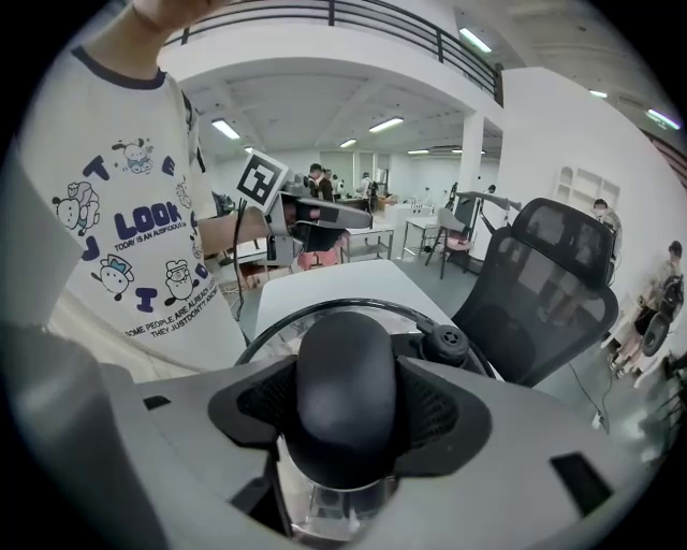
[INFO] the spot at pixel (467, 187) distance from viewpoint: 229.5 cm
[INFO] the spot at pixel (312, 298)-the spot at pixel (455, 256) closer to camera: the spot at pixel (312, 298)
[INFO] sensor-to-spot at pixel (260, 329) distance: 46.2 cm
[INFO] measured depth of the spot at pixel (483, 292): 57.2 cm
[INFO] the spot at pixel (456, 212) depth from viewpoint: 218.7 cm
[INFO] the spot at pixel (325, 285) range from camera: 66.3 cm
